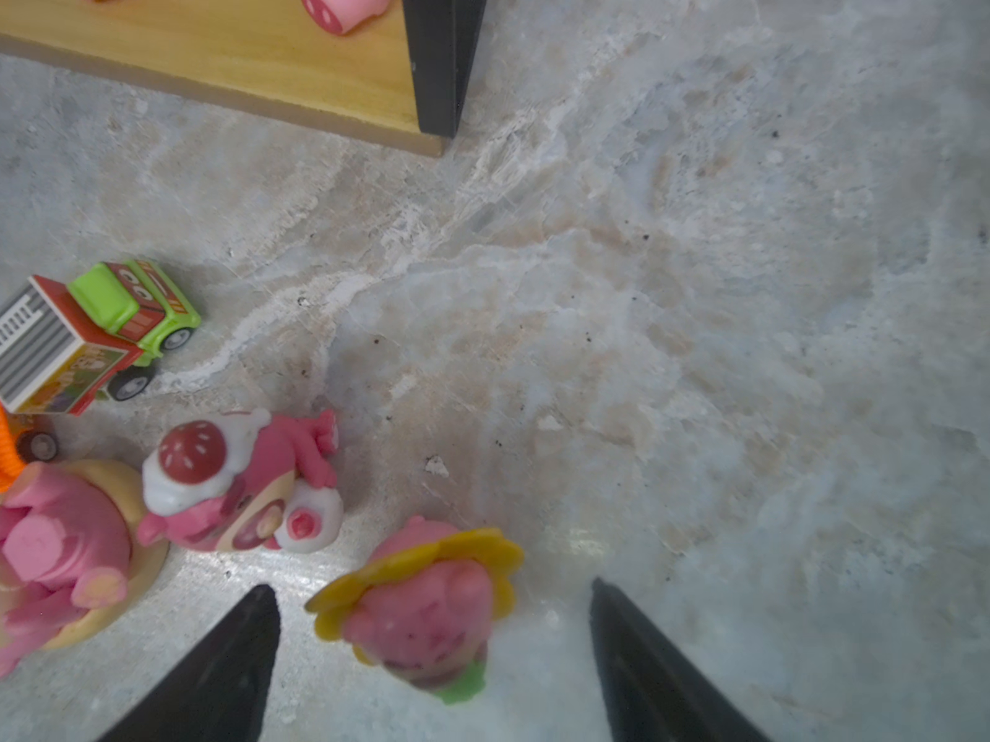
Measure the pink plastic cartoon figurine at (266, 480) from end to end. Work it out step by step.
Physical size ≈ 5.3 cm
Edges: (144, 478), (336, 482)
Size in pixels = √((336 − 144)² + (482 − 478)²) = 192 px
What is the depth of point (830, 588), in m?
0.141
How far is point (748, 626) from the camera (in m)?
0.142
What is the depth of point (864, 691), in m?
0.139
